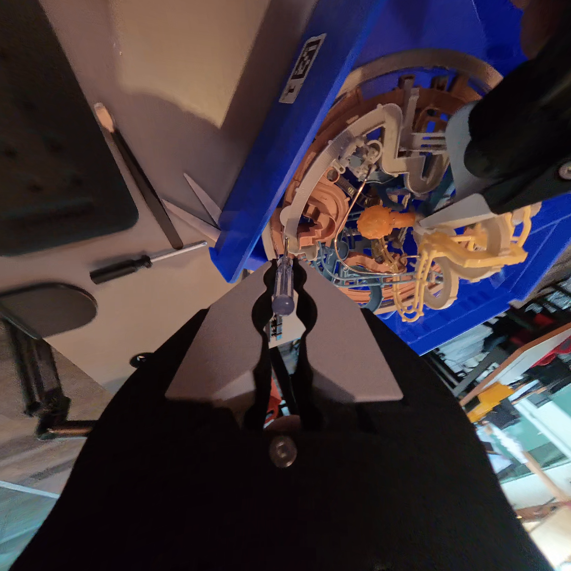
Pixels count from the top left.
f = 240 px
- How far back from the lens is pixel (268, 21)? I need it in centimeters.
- 16.6 cm.
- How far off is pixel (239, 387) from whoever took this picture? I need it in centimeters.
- 6.7 cm.
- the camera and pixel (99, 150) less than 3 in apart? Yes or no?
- No.
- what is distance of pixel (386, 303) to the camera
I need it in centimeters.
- 24.3 cm.
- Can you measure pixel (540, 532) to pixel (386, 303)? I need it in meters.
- 7.207 m.
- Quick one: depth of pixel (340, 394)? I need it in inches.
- 2.6 in.
